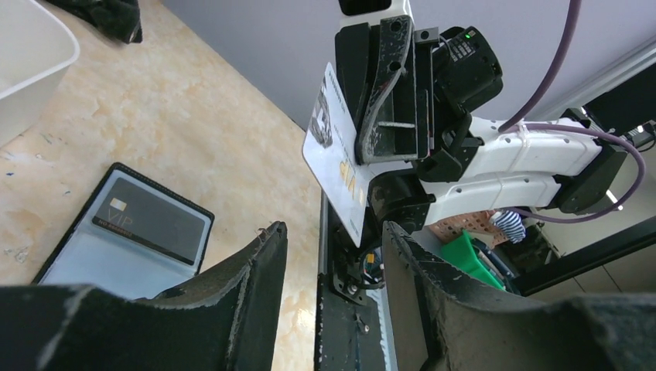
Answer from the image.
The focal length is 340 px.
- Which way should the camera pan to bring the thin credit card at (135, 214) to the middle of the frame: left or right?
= left
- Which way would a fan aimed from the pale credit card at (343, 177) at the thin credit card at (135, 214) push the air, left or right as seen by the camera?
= left
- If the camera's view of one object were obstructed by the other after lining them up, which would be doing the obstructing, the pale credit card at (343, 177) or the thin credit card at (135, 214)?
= the pale credit card
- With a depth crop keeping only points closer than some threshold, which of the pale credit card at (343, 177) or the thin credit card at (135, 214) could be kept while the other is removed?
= the pale credit card
